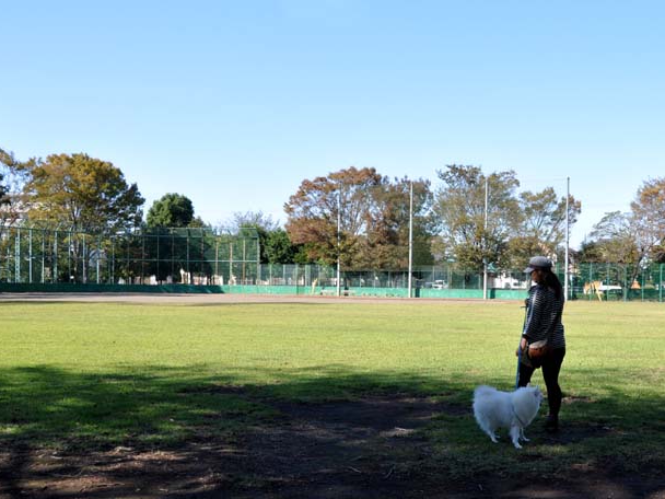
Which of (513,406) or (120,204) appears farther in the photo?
(120,204)

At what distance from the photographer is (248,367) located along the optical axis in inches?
489

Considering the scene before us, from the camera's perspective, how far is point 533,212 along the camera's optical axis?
66.5 m

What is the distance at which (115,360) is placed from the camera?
42.6 feet

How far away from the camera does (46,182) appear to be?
6541 centimetres

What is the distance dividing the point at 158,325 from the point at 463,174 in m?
51.6

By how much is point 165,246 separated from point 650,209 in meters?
46.6

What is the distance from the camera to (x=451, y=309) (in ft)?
128

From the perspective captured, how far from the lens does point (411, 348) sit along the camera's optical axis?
16061 mm

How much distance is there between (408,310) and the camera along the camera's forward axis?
120 ft

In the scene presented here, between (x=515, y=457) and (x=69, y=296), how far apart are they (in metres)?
54.1

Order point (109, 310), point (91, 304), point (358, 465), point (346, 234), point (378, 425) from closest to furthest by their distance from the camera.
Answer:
point (358, 465), point (378, 425), point (109, 310), point (91, 304), point (346, 234)

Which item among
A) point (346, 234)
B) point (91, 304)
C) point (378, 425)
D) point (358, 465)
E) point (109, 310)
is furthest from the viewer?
point (346, 234)

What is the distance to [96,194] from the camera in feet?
224

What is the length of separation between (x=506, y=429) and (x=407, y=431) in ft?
3.53

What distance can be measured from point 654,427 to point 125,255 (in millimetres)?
67999

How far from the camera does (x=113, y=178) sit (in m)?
69.1

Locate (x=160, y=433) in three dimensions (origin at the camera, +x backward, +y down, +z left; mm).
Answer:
(-7352, 1907, 1782)

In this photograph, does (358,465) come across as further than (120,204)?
No

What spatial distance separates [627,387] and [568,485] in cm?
533

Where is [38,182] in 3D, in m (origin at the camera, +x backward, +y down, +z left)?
(-64.96, -6.17, 26.95)

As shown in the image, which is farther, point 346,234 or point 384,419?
point 346,234

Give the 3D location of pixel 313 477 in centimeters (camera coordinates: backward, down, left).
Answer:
(-605, 193, 16)
